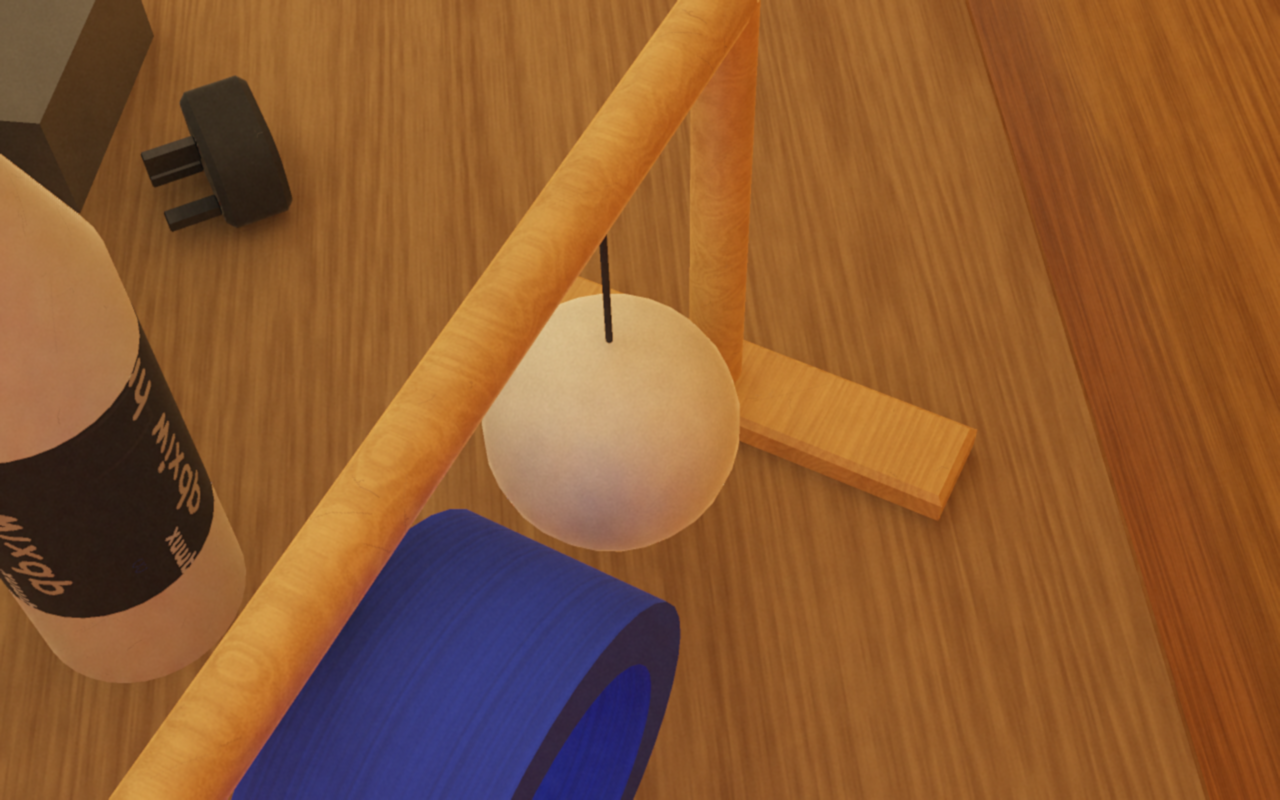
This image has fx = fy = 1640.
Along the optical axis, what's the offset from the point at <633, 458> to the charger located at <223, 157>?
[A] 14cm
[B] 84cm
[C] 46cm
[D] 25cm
[A]
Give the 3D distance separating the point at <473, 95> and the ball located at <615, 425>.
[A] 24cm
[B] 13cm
[A]
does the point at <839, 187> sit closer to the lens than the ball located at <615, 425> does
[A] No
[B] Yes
[A]
